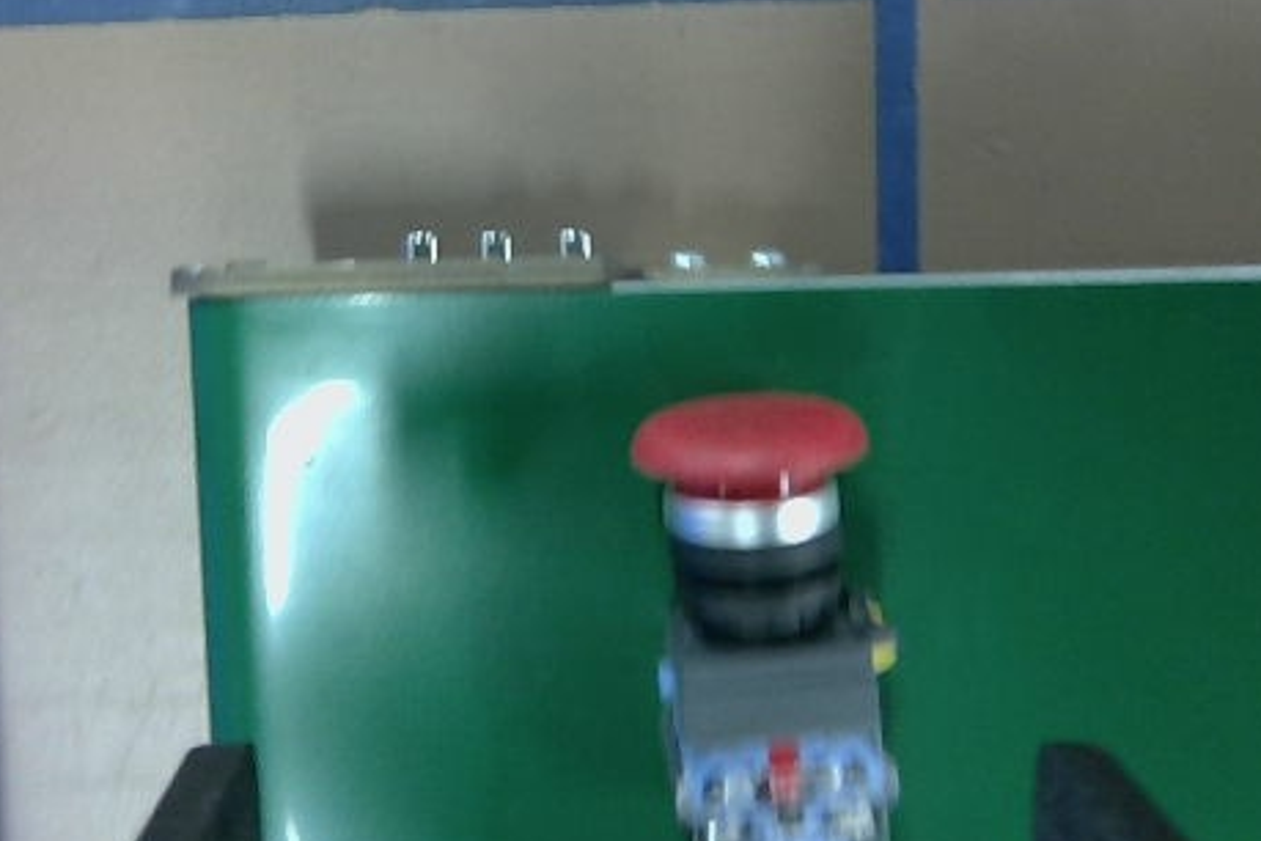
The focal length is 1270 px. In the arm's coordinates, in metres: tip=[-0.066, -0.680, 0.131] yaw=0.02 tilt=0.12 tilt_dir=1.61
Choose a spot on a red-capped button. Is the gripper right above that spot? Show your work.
Red-capped button: pixel (726, 446)
Going straight down, the gripper lands at: (631, 623)
Gap right in the image ≈ 0.018 m
Gap up in the image ≈ 0.034 m
Image right, in the arm's axes = (cos(yaw), sin(yaw)) = (cos(0.02), sin(0.02)) = (1.000, 0.020)
Image up, in the arm's axes = (-sin(yaw), cos(yaw)) = (-0.020, 1.000)
Move = gap right · image right + gap up · image up = 0.018 · (1.000, 0.020) + 0.034 · (-0.020, 1.000) = (0.017, 0.034) m
New position = tip + move = (-0.066, -0.680) + (0.017, 0.034) = (-0.049, -0.646) m
Distance to move = √(0.017² + 0.034²) = 0.038 m
Lined up (within 0.02 m)? 0.038 ≥ 0.02, so no
